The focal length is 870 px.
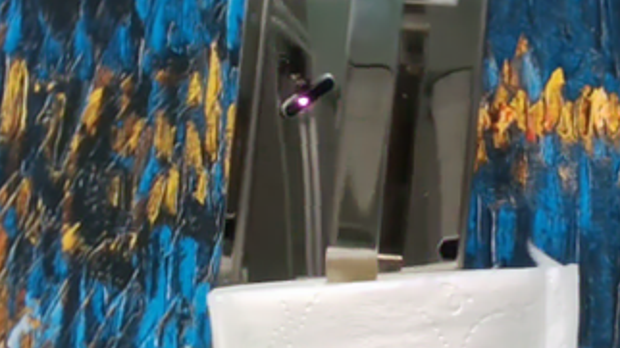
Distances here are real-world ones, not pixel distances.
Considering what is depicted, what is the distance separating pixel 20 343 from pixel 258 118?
0.14m

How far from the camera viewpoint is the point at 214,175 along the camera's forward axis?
378mm

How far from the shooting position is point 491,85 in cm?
37.2

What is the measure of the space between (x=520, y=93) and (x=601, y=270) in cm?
8.3

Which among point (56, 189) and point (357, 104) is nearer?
point (357, 104)

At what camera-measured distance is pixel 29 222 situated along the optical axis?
0.38m

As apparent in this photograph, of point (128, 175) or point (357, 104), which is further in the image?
point (128, 175)

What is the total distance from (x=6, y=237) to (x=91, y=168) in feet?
0.15

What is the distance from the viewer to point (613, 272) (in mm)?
360

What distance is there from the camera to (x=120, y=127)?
38.2cm

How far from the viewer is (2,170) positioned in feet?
1.26

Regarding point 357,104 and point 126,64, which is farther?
point 126,64

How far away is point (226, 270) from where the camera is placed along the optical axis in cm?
36.9

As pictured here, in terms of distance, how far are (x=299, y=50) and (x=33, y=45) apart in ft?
0.38

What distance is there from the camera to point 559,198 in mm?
365

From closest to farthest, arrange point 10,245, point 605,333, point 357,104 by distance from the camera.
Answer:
point 357,104
point 605,333
point 10,245

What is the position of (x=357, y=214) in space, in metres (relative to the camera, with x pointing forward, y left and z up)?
(0.300, -0.016, -0.014)

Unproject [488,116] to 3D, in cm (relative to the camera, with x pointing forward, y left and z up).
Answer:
(37.1, -7.7, 2.5)

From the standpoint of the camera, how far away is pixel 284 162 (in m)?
0.37

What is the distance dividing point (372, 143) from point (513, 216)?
0.303ft

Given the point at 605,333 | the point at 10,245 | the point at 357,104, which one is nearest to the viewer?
the point at 357,104

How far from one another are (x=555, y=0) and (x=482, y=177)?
0.08 m

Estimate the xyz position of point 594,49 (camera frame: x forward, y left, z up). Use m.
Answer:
(0.370, -0.123, 0.054)
